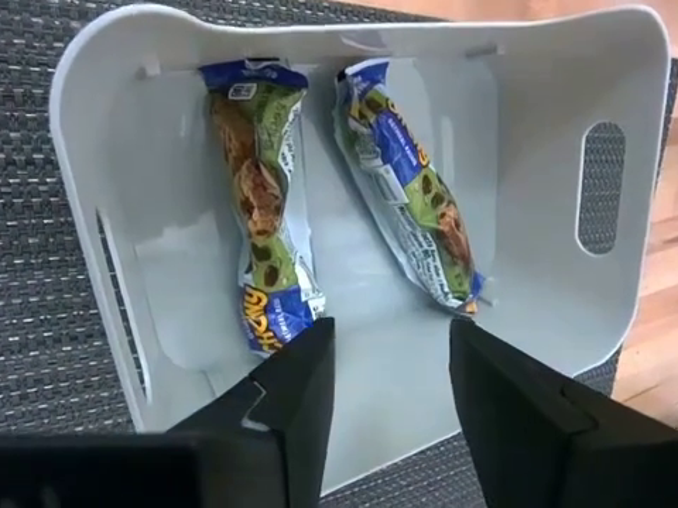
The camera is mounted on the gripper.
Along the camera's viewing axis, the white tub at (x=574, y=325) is 20.4 cm out.
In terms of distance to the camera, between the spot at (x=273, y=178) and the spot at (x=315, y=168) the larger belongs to the spot at (x=315, y=168).
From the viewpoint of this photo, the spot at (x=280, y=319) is 17.6 cm away.
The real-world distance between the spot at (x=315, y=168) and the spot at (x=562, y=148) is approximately 11.1 cm.
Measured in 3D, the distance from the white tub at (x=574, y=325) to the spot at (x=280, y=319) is 13.2 cm.
